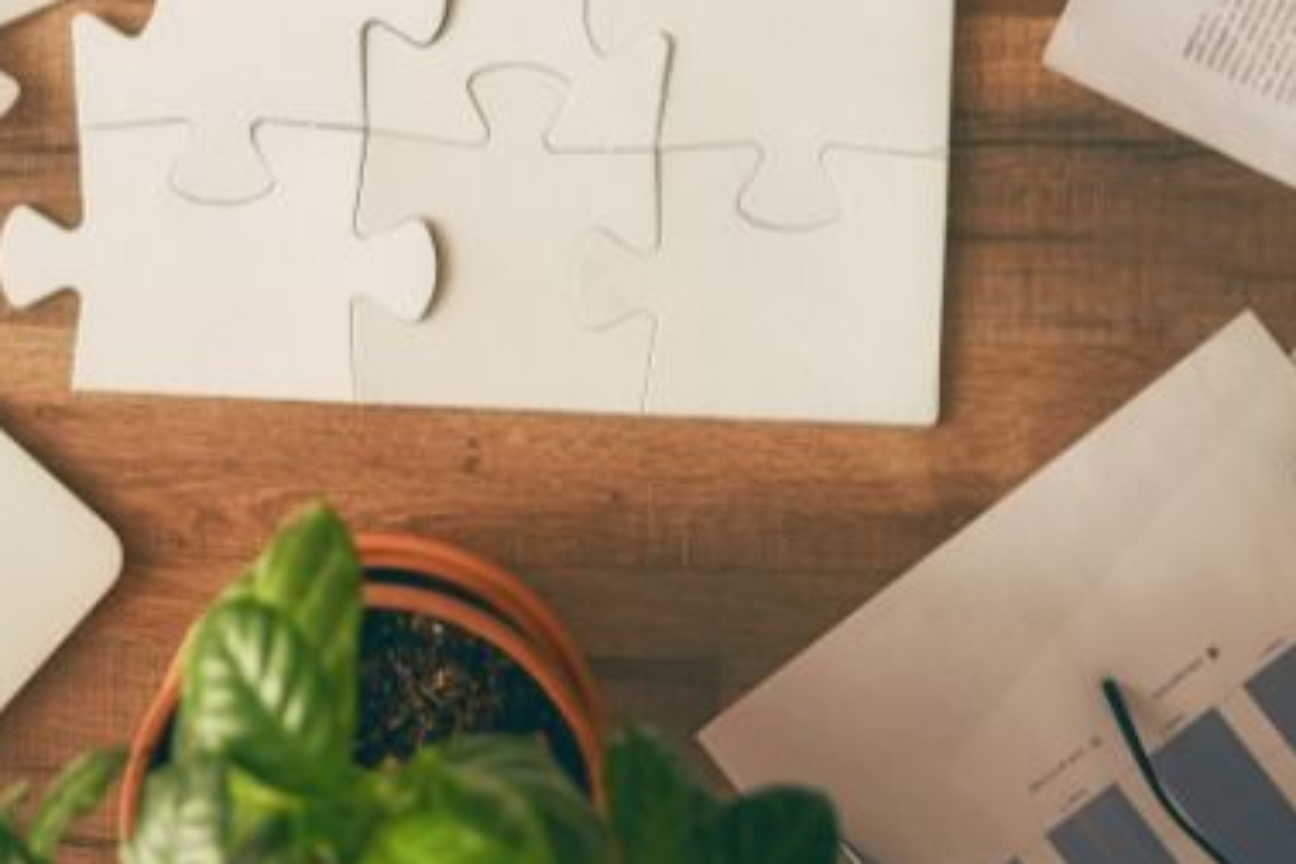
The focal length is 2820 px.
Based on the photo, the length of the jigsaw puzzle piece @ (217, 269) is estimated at 13.4 cm.
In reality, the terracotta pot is 11.8 cm wide.
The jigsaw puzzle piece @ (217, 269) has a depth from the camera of 86.7 cm.
